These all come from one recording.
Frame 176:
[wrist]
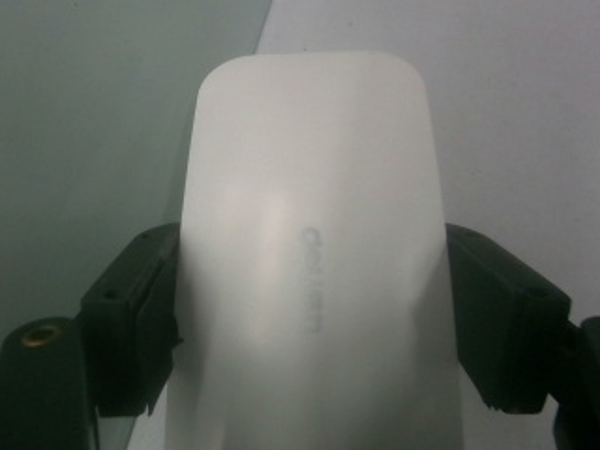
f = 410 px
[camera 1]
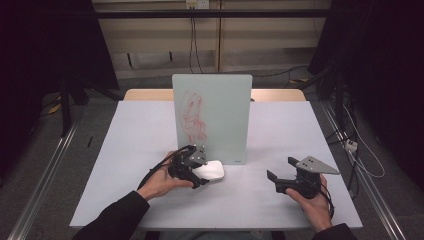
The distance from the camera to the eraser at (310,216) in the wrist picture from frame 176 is 3 in.
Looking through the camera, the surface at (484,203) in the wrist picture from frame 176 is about 5 in away.
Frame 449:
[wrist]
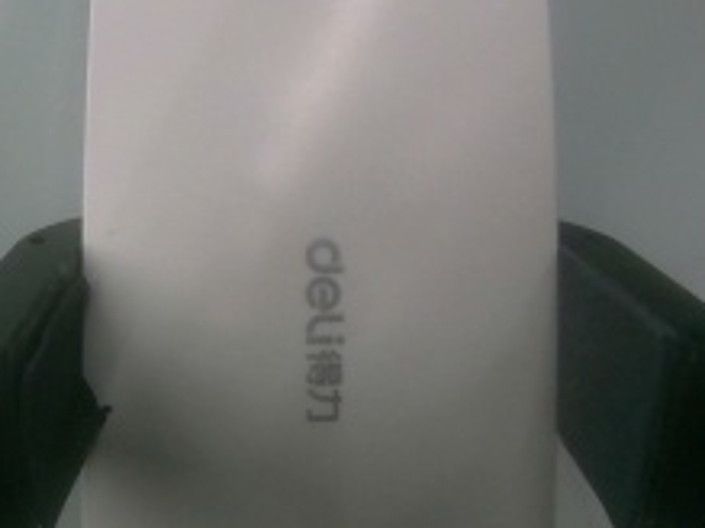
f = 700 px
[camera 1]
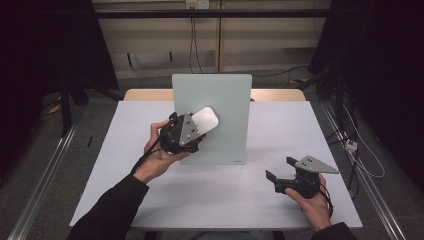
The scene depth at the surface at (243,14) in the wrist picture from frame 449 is 3 in.
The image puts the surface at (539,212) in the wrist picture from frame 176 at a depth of 5 in.
